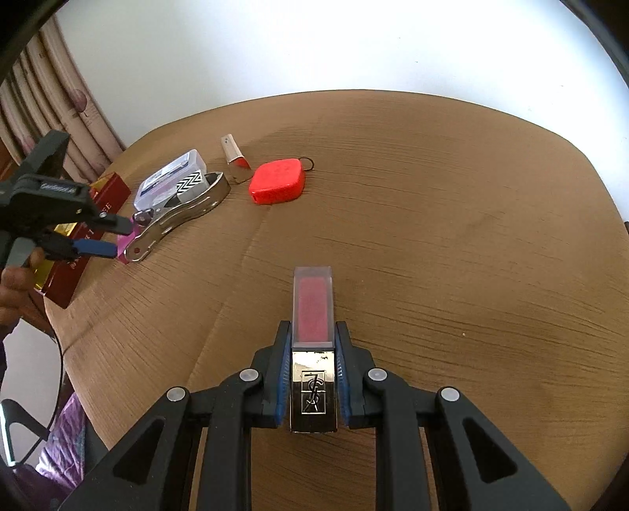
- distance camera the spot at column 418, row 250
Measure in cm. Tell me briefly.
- 15.1 centimetres from the camera.
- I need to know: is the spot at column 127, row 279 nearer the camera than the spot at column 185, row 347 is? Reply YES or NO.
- NO
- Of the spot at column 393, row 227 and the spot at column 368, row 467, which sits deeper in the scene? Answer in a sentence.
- I'd go with the spot at column 393, row 227.
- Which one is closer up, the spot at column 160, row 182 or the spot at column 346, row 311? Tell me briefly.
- Closer: the spot at column 346, row 311
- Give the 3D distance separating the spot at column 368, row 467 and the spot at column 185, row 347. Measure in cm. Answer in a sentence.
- My estimate is 13.5 centimetres.
